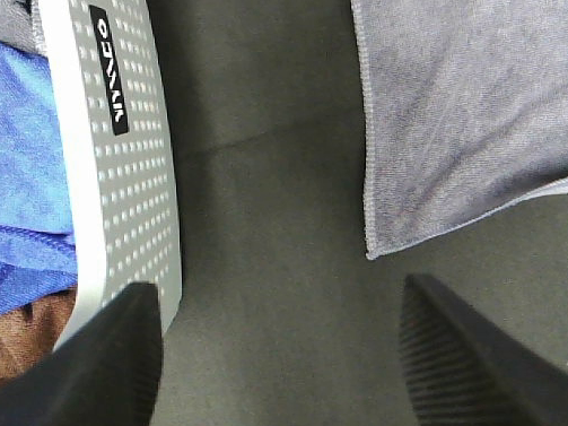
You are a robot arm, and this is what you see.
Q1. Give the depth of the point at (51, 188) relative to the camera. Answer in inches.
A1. Looks like 12.4 in.

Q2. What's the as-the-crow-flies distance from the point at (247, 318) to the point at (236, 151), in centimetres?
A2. Around 11.1 cm.

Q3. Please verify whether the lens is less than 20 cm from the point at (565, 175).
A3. no

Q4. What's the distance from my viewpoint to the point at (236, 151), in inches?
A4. It's 14.1 in away.

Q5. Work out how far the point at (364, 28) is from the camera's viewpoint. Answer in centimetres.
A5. The point at (364, 28) sits about 33.9 cm away.

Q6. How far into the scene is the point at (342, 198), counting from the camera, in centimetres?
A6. Maybe 35.7 cm.

